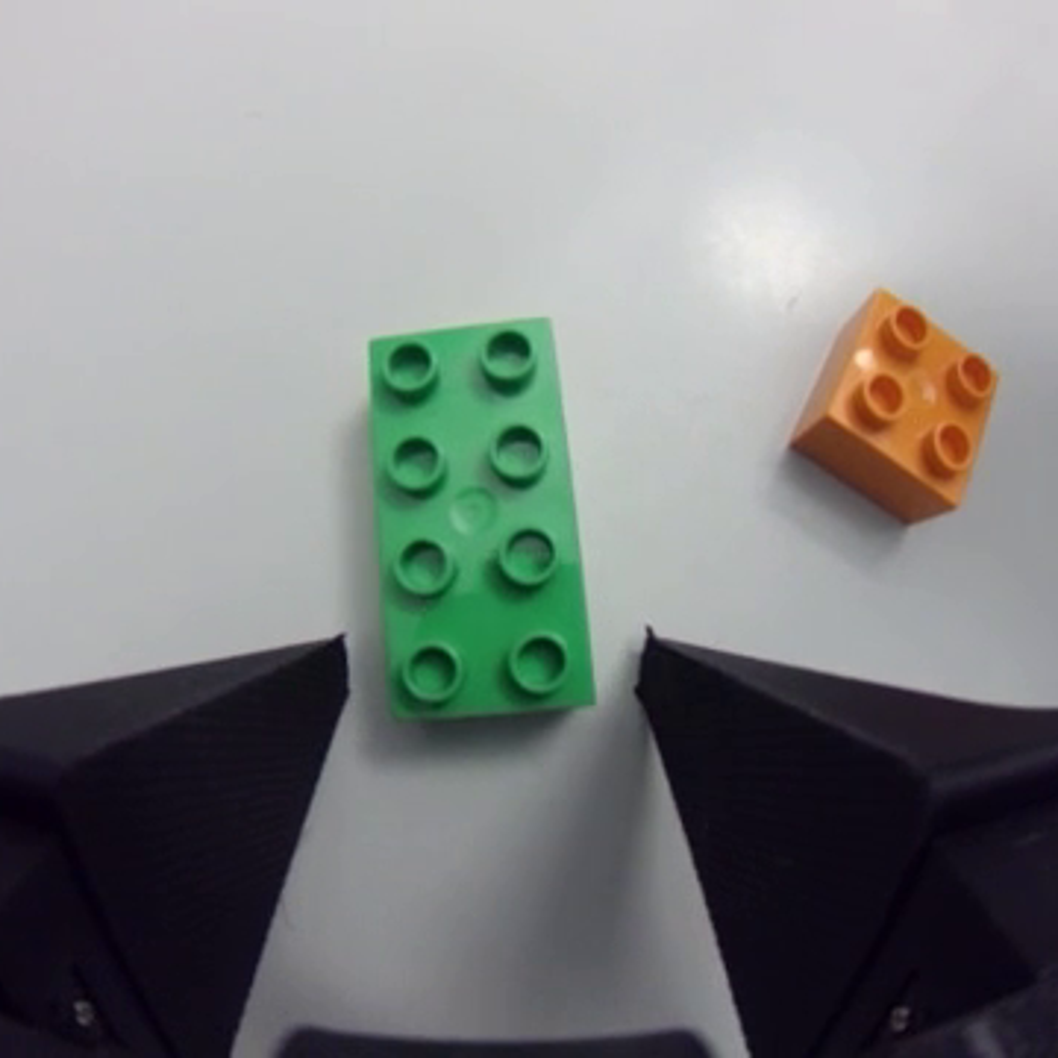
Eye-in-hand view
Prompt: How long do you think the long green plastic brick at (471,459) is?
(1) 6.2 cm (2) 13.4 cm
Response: (1)

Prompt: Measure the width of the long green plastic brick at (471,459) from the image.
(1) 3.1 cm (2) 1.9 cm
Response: (1)

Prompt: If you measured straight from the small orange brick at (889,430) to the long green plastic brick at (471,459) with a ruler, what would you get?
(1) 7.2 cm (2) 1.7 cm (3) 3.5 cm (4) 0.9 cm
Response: (1)

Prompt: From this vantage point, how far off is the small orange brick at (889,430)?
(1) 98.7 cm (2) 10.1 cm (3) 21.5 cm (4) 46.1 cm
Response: (2)

